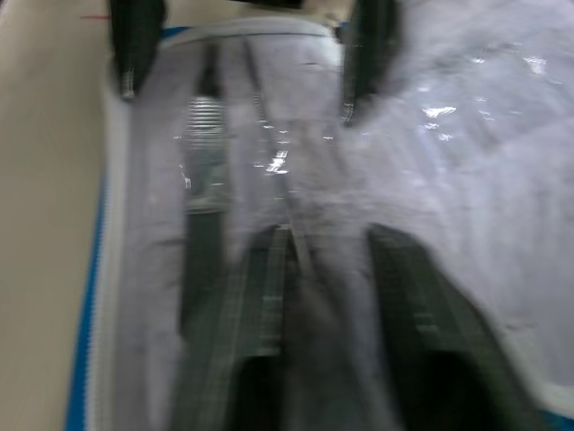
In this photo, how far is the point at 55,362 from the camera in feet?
0.30

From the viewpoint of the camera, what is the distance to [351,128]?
12.6 centimetres

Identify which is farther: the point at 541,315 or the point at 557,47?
the point at 557,47

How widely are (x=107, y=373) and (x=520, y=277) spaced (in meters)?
0.10

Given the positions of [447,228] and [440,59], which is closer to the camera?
[447,228]

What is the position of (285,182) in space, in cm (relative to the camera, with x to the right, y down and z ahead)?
(0.0, -1.0, 11.4)

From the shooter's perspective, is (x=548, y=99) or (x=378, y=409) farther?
(x=548, y=99)

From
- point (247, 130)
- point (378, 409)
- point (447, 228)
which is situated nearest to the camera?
point (378, 409)

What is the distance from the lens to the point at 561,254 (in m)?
0.09

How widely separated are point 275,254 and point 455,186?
5.7 centimetres

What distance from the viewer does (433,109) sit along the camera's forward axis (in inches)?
4.72

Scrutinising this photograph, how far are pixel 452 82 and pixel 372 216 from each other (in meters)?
0.06

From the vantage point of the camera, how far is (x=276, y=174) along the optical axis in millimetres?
115

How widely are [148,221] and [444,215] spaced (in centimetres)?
8.2

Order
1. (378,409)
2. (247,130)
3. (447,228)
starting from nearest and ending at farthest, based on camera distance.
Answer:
(378,409) → (447,228) → (247,130)

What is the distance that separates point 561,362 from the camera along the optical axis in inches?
3.13

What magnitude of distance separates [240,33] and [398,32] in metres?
0.06

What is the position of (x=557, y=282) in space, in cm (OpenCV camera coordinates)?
(6.3, 1.6, 8.8)

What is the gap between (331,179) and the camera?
0.11 m

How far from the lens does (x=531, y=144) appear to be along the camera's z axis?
0.348ft

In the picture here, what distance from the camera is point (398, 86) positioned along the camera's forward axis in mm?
130

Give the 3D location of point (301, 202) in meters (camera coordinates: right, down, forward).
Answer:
(0.004, -0.004, 0.109)

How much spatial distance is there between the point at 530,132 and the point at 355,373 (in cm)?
8.4
